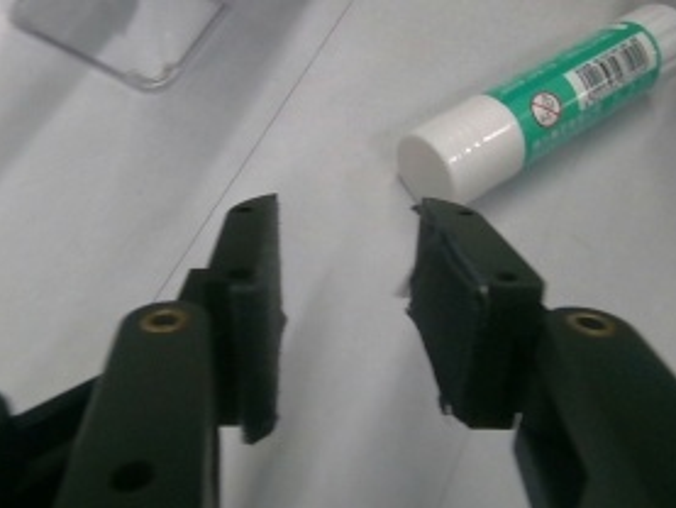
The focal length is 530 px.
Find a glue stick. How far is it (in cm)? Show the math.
Location: (489, 137)
Edges: (527, 71), (566, 139)
Size in pixels = sqrt((566 - 527)**2 + (139 - 71)**2) = 78 px
Actual size ~ 2.2 cm
Distance from the camera = focal length * actual size / size in pixels = 530 * 2.2 / 78 = 14.9 cm
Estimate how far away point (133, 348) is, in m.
0.074
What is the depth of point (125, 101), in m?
0.163
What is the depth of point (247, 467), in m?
0.135
